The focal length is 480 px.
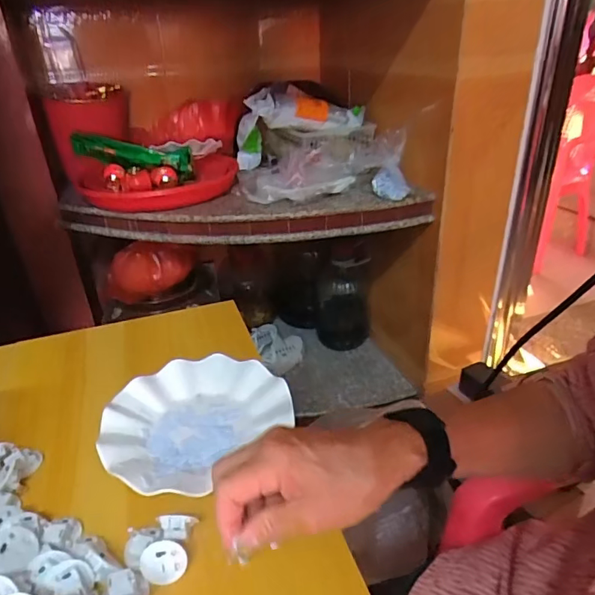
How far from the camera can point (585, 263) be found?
2.087m

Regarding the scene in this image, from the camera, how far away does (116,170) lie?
106.0 centimetres

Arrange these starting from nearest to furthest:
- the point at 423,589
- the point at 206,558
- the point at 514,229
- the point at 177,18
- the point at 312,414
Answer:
1. the point at 206,558
2. the point at 423,589
3. the point at 514,229
4. the point at 312,414
5. the point at 177,18

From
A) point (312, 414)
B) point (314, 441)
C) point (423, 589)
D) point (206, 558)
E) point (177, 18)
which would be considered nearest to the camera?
point (314, 441)

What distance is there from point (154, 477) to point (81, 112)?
3.481ft

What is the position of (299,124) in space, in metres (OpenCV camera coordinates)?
(0.005, -0.383, 1.054)

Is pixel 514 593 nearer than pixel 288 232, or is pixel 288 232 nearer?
pixel 514 593

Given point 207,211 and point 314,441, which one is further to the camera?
point 207,211

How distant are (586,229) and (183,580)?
1973 mm

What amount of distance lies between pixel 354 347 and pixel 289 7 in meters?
0.911

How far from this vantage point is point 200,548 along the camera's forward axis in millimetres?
374

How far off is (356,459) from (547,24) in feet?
2.913

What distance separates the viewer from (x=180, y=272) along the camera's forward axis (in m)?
1.149

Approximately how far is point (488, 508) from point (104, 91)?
4.047 ft

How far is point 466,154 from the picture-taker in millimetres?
967

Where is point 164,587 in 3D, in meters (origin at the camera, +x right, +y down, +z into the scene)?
(-0.097, 0.210, 0.345)

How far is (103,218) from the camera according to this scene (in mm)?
1048

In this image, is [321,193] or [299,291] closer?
[321,193]

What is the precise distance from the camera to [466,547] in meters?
0.473

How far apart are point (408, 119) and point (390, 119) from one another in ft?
0.190

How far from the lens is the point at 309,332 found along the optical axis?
60.44 inches

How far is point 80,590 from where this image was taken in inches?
12.74

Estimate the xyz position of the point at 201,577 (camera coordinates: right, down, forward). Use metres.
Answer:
(-0.071, 0.209, 0.354)
